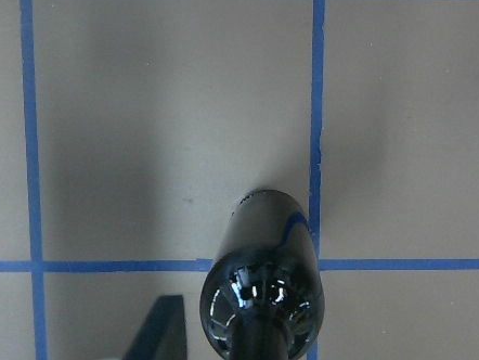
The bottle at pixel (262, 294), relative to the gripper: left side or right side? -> Left
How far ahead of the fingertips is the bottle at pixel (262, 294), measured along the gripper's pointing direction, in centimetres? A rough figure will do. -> 11 cm
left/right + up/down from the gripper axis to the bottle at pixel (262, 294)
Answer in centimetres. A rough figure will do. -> 3 cm left, 5 cm down
